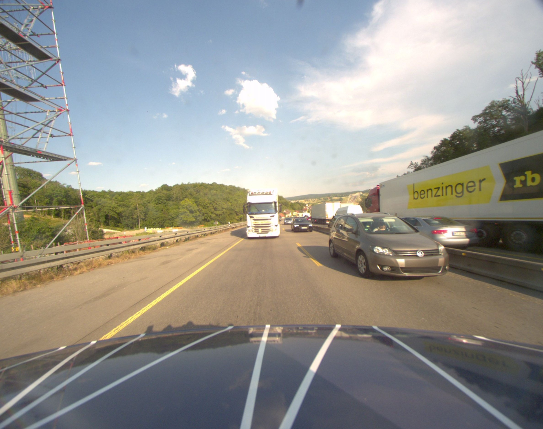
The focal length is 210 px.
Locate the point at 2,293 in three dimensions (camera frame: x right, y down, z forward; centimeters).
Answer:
(-624, 184, 467)

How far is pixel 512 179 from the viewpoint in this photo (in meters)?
7.47

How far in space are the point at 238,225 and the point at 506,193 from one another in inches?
1239

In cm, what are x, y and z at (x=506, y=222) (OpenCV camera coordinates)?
(856, 30, 772)

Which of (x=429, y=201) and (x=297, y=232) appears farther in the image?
(x=297, y=232)

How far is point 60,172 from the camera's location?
345 inches

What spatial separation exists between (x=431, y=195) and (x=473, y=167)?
2505 millimetres

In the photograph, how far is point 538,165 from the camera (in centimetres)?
677

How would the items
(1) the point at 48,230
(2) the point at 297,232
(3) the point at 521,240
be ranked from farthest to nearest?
(1) the point at 48,230 → (2) the point at 297,232 → (3) the point at 521,240

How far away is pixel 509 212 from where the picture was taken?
7591mm

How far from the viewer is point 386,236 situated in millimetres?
6104

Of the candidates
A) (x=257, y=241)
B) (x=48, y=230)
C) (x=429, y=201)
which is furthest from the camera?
(x=48, y=230)

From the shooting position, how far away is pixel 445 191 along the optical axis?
410 inches

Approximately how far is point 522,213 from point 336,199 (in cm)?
2864

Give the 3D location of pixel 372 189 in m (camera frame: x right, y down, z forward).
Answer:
(8.53, -2.10, 17.76)

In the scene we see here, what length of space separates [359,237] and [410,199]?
9.32m

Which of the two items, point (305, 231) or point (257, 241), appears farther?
point (305, 231)

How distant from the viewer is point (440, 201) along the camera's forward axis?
10647 mm

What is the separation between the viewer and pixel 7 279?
4.69m

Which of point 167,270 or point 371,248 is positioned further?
point 167,270

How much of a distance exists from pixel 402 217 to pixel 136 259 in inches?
606

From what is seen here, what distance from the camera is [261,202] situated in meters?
15.1

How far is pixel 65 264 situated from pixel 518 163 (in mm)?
15088
